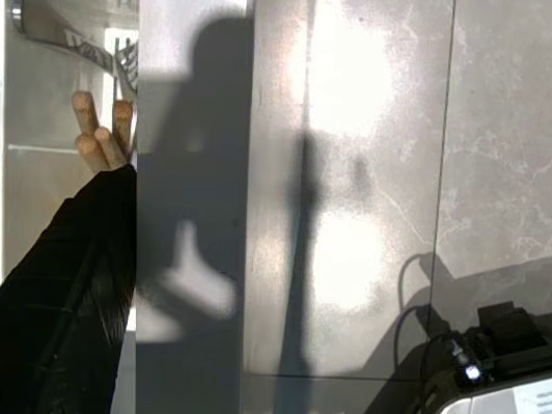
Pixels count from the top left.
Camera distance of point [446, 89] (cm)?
80 centimetres

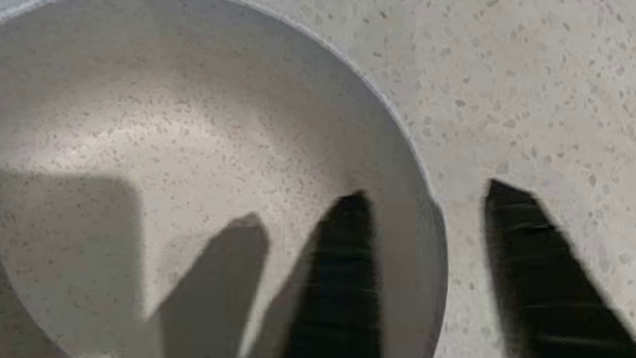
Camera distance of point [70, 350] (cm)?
17 centimetres

